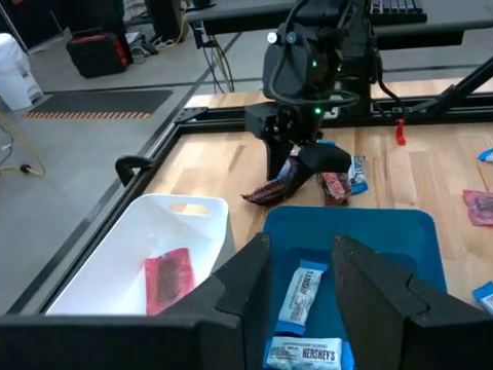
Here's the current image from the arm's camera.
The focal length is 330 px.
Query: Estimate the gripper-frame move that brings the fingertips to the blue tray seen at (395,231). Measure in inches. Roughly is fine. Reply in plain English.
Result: Measured from the fingertips in the tool frame, the blue tray seen at (395,231) lies 5 inches to the right, 5 inches down and 10 inches forward.
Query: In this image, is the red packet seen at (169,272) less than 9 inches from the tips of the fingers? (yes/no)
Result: No
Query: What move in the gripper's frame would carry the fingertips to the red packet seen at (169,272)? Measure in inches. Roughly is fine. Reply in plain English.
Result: It's 6 inches to the left, 8 inches down and 11 inches forward in the gripper's frame.
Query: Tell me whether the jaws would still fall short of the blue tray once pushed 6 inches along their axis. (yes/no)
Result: Yes
